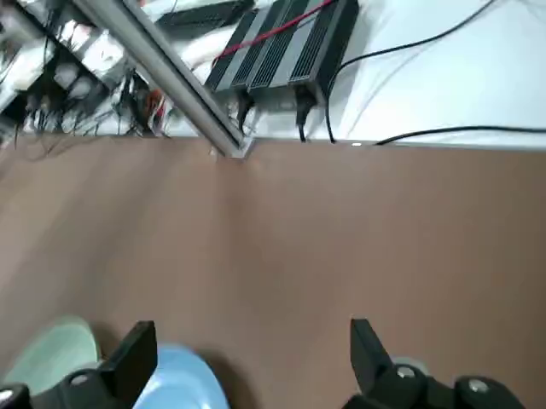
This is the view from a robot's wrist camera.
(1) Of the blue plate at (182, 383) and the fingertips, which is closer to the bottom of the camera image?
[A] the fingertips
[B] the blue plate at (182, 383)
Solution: [B] the blue plate at (182, 383)
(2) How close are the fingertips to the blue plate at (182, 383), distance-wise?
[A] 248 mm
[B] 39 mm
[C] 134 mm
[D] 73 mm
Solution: [A] 248 mm
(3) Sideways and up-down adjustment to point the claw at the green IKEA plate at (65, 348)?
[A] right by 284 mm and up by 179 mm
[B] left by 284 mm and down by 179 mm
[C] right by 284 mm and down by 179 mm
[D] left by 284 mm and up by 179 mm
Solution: [B] left by 284 mm and down by 179 mm
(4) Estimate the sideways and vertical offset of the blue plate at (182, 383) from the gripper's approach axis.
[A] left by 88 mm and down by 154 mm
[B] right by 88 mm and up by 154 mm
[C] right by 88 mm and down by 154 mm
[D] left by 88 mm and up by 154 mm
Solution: [A] left by 88 mm and down by 154 mm
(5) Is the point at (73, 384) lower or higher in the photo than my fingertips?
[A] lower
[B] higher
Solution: [A] lower
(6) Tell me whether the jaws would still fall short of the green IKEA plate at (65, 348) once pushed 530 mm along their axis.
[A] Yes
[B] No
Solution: [B] No
